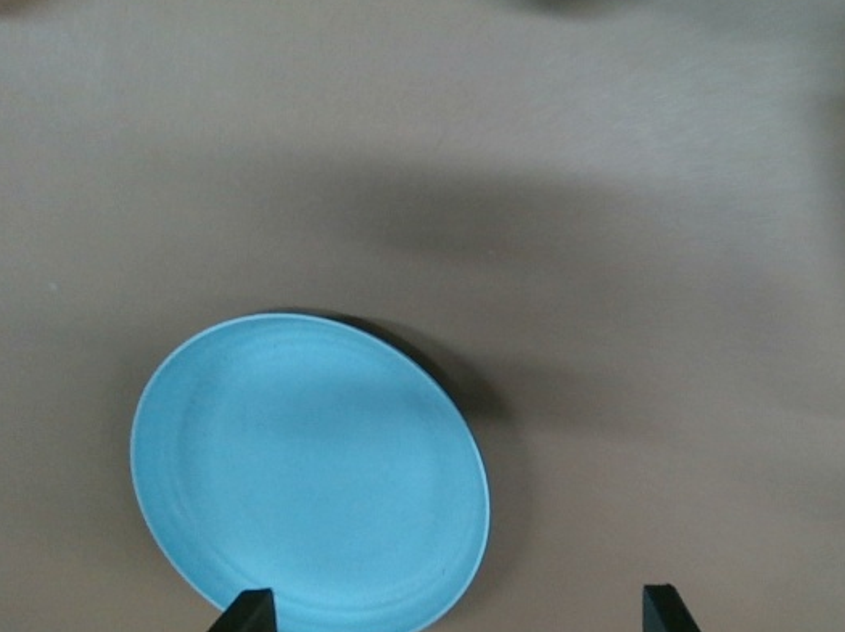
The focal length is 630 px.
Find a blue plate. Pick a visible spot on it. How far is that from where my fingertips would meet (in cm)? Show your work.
Where the fingertips would meet: pixel (462, 594), depth: about 16.4 cm
Blue plate: pixel (308, 468), depth: about 35.0 cm
Forward = object depth - fingertip depth = 35.0 - 16.4 = 18.6 cm
Right of the fingertips: about -9.9 cm
Down from the fingertips: about -0.3 cm
Distance = sqrt(forward^2 + right^2 + down^2) = sqrt(18.6^2 + (-9.9)^2 + (-0.3)^2) = 21.1 cm
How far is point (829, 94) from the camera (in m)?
0.268
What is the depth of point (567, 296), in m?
0.308
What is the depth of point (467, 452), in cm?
32.7
